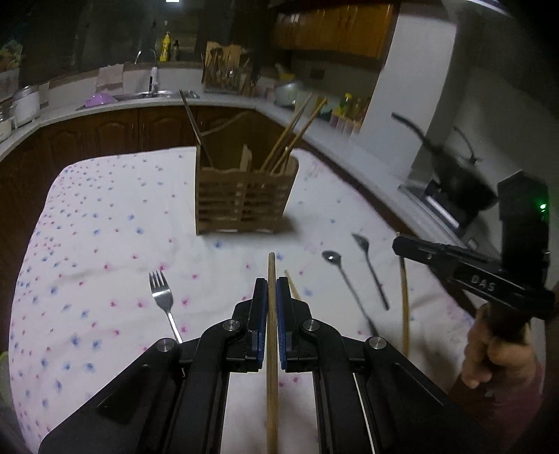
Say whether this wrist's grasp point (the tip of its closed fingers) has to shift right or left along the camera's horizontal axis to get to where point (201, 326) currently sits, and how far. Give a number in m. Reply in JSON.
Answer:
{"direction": "left", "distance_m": 0.078}

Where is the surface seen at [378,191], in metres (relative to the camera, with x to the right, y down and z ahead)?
(0.312, -0.107, 0.550)

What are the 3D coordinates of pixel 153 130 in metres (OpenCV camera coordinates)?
(-0.669, -0.578, 1.030)

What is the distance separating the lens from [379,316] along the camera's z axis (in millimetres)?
284

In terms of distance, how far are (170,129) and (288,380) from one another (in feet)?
4.283

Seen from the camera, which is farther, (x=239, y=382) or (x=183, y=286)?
(x=183, y=286)

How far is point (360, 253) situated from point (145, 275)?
369mm

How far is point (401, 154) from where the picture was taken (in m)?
0.746

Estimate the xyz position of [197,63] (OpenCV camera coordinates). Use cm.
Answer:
(-55.1, -128.1, 123.4)

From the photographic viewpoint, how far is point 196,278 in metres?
0.271

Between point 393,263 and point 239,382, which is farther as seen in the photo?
point 393,263

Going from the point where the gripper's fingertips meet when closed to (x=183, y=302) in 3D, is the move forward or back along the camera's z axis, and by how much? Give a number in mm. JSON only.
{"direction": "forward", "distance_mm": 109}

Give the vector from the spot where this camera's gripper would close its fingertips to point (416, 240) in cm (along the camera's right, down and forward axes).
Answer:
(13.3, -2.5, 3.0)

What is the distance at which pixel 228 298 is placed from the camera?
262 millimetres

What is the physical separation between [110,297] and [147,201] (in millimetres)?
208

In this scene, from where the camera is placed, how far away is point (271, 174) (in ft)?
0.984

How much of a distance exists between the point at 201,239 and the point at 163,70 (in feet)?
5.316

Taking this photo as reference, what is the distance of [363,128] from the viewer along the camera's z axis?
90.0cm

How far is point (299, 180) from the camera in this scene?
56.5 centimetres

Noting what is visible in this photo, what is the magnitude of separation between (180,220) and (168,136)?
3.367 ft

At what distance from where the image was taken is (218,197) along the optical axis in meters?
0.302

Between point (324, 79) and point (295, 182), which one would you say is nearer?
point (295, 182)

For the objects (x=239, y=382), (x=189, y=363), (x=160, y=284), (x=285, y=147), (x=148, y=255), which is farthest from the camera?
(x=285, y=147)

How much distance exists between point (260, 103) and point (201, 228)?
4.212ft

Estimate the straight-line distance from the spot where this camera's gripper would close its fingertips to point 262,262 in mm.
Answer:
193

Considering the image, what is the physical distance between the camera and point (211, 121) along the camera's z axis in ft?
3.793

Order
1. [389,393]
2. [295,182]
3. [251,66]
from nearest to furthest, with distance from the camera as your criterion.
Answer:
1. [389,393]
2. [295,182]
3. [251,66]
